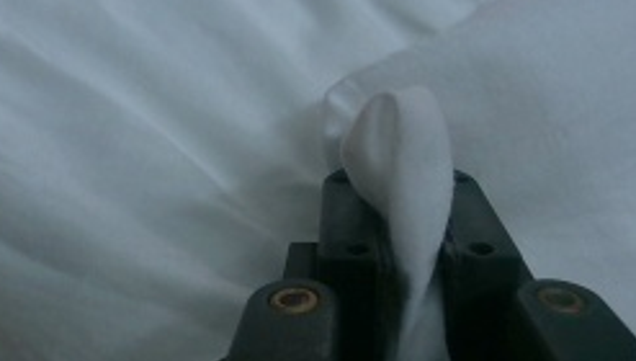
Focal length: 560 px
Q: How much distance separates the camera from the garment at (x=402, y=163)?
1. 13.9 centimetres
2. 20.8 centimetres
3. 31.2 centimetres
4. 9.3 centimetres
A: 4
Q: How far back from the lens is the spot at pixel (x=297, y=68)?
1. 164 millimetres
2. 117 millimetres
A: 1
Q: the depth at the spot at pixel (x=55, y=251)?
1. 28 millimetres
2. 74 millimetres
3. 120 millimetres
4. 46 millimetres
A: 3
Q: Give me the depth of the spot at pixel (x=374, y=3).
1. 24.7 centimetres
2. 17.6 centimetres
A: 2
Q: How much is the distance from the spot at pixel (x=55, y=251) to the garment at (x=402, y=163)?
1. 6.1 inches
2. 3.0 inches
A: 2
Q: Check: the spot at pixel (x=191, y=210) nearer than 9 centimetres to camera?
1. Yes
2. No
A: 2
